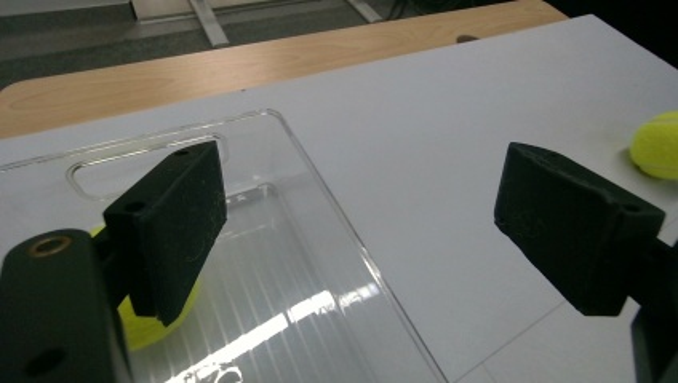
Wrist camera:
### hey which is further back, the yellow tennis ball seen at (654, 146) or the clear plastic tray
the yellow tennis ball

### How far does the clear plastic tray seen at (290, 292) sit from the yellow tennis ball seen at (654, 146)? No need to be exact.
approx. 37 cm

